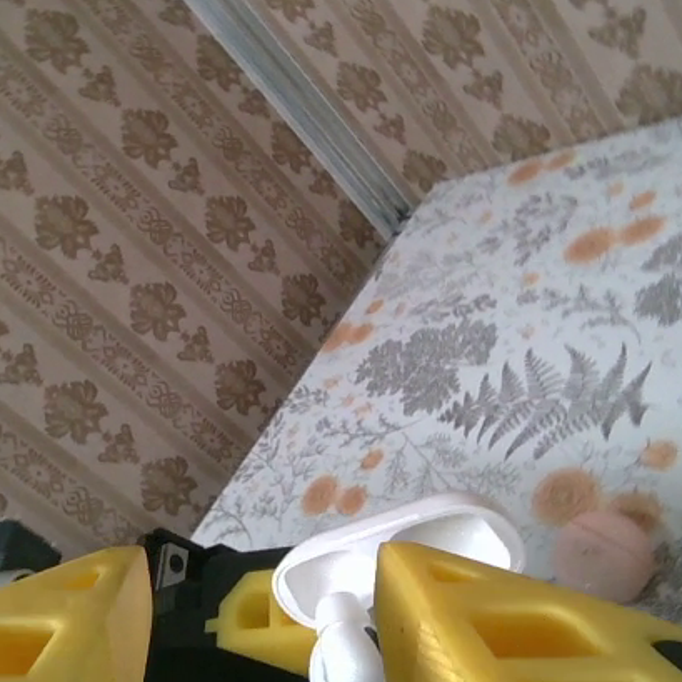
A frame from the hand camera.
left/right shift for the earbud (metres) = right by 0.019
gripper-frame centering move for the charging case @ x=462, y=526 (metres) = right by 0.042; down by 0.022
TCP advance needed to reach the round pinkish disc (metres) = 0.177
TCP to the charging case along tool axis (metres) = 0.034
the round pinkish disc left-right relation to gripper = right
